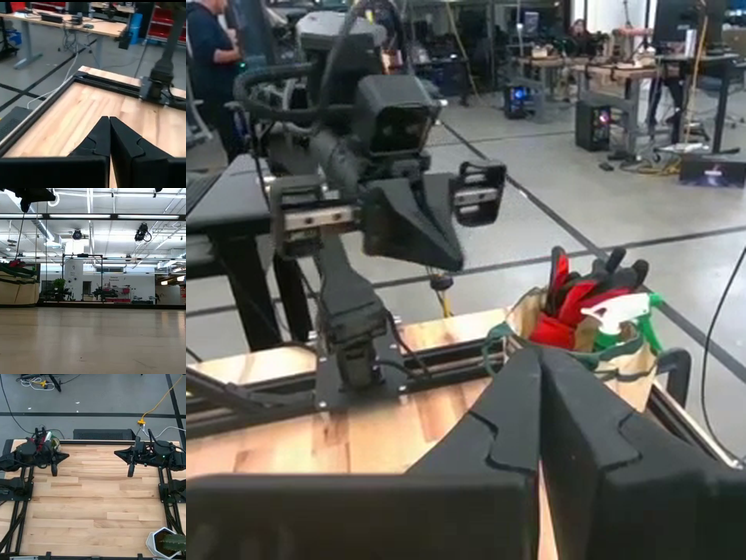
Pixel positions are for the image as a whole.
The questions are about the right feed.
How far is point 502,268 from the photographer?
300.6cm

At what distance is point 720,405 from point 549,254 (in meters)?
1.495

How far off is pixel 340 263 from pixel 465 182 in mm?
307

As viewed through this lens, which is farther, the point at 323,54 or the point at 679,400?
the point at 679,400

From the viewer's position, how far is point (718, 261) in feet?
9.408

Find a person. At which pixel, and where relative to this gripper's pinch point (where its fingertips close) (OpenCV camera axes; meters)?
(206, 47), offset (-2.004, -1.810, 3.845)

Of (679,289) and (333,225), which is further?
(679,289)

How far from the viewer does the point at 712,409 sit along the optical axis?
184.5 cm

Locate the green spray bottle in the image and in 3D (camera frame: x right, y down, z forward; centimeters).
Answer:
(634, 314), at (19.8, 4.1, 58.0)

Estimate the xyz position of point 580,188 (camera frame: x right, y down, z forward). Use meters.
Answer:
(0.973, -0.770, 4.229)

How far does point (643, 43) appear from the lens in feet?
16.400

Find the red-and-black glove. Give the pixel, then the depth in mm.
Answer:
[595,296], 603 mm

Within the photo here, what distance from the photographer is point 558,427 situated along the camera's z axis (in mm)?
83

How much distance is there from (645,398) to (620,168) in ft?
14.654

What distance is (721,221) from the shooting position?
340.3 centimetres

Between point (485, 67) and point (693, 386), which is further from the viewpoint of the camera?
point (485, 67)

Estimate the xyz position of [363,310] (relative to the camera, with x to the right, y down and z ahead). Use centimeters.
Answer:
(-13.0, 3.9, 65.5)

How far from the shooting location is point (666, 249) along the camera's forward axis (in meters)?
3.069

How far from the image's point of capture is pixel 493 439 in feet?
0.212

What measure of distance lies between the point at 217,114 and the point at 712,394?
13.637 ft
